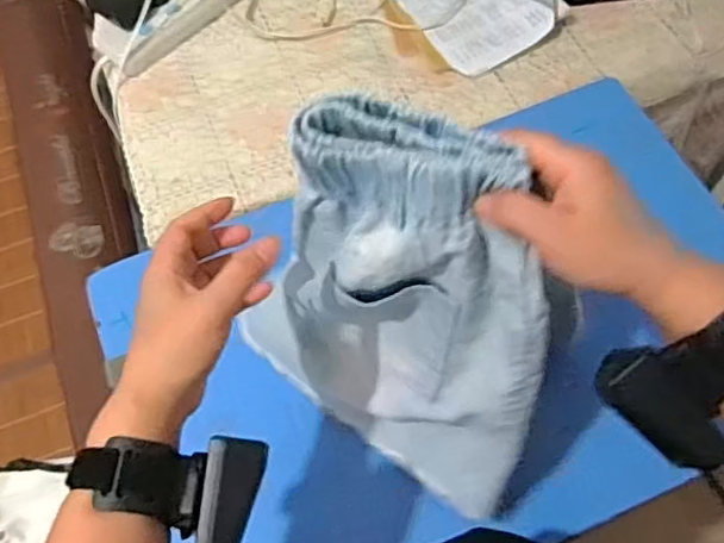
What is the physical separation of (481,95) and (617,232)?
1.609ft

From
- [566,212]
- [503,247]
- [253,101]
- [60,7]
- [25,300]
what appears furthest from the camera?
[60,7]

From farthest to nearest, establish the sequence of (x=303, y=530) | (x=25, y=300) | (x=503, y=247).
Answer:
(x=25, y=300) > (x=303, y=530) > (x=503, y=247)

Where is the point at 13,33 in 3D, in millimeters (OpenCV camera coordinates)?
(-653, -445, 1355)

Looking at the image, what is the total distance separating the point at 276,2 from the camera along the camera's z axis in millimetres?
898

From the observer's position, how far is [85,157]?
48.33 inches

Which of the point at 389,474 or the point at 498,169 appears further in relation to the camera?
the point at 389,474

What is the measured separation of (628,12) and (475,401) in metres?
0.632

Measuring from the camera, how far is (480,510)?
0.545 metres

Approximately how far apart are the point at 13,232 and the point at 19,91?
0.941 ft

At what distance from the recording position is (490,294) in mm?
437

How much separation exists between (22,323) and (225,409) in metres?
0.626

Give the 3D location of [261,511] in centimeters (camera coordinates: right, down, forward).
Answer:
(-8.4, 20.0, 60.3)

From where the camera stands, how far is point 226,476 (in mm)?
385

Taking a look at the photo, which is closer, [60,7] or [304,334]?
[304,334]

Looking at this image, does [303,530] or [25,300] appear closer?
[303,530]

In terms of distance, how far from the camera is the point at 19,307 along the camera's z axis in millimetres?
1119

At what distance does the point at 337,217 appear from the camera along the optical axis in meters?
0.462

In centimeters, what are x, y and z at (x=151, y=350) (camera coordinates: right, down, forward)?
(-11.0, 4.2, 38.0)

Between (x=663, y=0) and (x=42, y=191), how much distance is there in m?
0.960

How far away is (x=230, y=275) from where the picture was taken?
0.393m

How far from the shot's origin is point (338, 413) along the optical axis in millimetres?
625

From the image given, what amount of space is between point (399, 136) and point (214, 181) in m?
0.425
